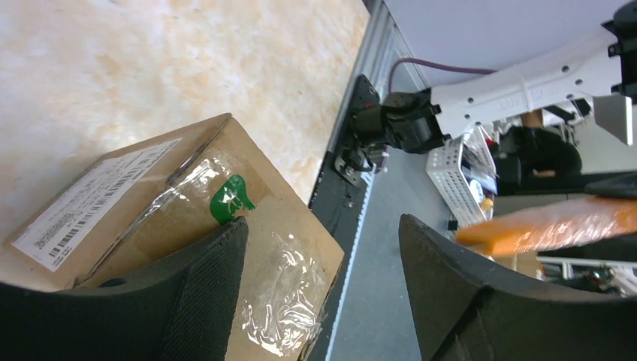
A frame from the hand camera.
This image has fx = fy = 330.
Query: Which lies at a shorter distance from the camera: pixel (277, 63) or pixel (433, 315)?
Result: Pixel (433, 315)
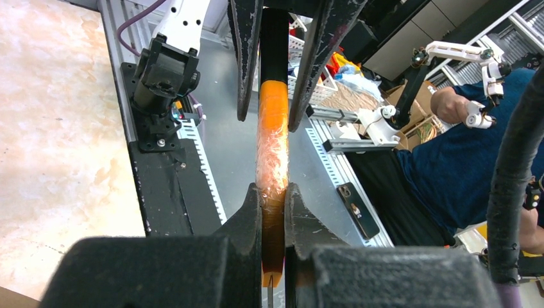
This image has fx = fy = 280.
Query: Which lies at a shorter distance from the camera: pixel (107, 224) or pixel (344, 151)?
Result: Pixel (107, 224)
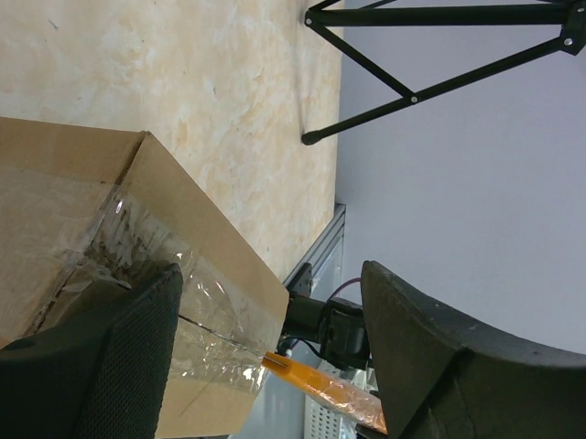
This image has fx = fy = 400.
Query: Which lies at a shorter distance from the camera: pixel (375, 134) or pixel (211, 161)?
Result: Pixel (211, 161)
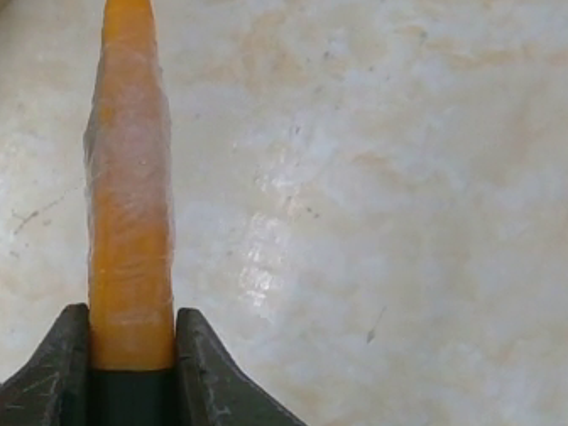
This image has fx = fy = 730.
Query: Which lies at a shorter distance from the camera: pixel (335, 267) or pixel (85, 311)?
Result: Pixel (85, 311)
